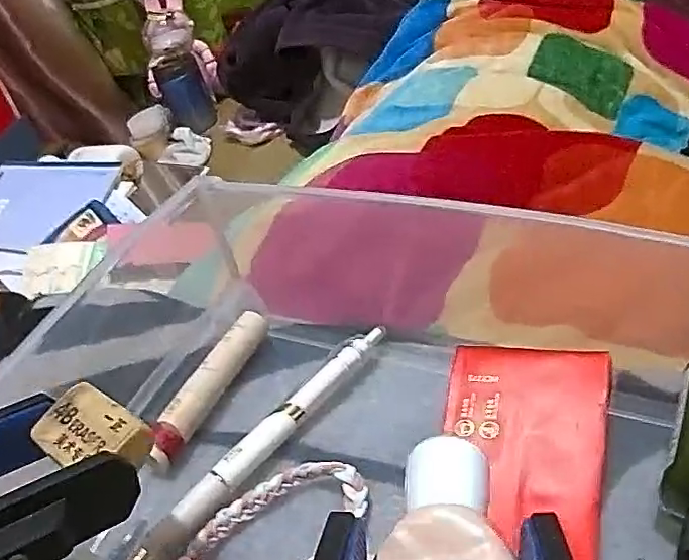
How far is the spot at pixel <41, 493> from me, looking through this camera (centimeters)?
12.4 cm
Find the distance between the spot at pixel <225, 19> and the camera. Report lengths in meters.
1.331 m
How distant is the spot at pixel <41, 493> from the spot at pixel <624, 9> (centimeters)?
69.0 cm
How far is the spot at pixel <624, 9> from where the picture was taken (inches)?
23.3 in
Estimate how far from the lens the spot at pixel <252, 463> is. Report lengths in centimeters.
22.5 cm
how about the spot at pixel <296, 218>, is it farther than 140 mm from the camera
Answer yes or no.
yes
